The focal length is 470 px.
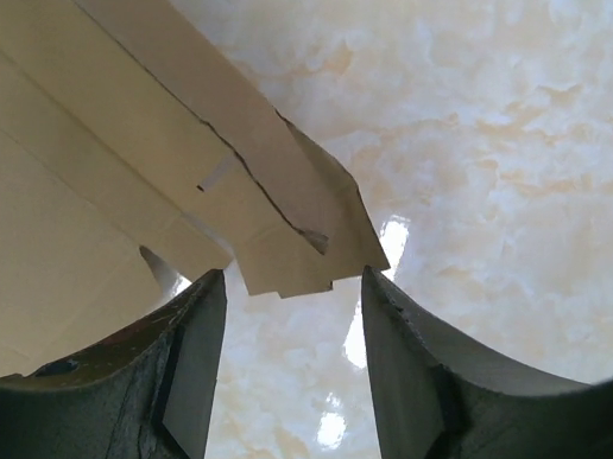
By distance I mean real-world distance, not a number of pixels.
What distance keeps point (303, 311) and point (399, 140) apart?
119 mm

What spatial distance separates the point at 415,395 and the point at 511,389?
25 millimetres

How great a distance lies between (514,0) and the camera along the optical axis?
0.278 metres

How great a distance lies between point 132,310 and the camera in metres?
0.279

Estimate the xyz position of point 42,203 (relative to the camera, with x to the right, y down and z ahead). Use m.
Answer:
(-0.149, -0.015, 0.260)

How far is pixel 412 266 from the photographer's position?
288 mm

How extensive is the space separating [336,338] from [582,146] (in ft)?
0.639

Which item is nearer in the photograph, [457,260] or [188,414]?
[188,414]

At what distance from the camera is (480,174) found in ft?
0.937

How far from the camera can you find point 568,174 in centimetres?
28.9

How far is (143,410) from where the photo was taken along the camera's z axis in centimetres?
7.3

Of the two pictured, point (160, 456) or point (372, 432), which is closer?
point (160, 456)

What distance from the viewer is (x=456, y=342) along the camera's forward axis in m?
0.090

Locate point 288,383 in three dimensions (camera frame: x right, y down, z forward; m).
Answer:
(-0.011, 0.095, 0.289)

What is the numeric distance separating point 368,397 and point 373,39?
220 millimetres

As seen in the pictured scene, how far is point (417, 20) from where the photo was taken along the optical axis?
0.276m

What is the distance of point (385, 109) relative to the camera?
0.279 m

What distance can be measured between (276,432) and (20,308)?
16.8cm

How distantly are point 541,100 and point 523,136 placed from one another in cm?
2.5

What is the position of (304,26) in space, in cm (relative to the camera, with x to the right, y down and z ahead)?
(-0.1, -12.1, 27.3)

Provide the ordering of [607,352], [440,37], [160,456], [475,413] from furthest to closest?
[607,352]
[440,37]
[160,456]
[475,413]

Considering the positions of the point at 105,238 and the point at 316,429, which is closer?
the point at 105,238

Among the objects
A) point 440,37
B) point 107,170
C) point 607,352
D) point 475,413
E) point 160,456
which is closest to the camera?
point 475,413
